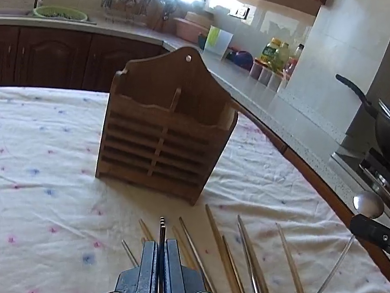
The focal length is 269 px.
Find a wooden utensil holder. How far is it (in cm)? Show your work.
Pixel: (165, 141)
Opposite edges: (108, 101), (230, 137)
Size in pixels = √((230 − 108)² + (137 − 101)²) = 127 px
Actual size ≈ 14.5 cm
Depth = focal length × actual size / size in pixels = 269 × 14.5 / 127 = 30.7 cm
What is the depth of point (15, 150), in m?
0.333
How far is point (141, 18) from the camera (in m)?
1.467
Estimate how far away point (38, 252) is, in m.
0.230
